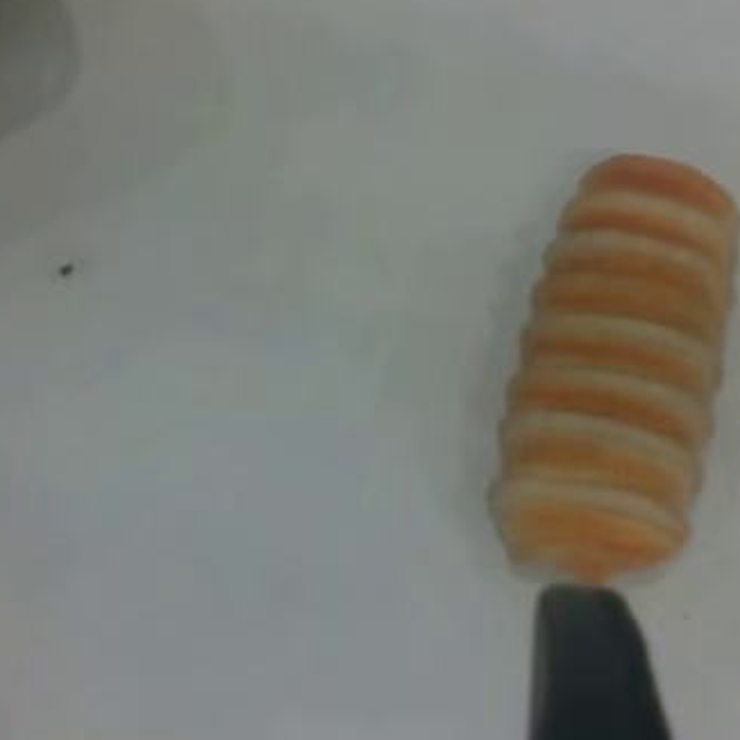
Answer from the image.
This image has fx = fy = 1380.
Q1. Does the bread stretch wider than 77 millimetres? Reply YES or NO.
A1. NO

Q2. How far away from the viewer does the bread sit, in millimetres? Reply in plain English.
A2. 420 millimetres from the camera.

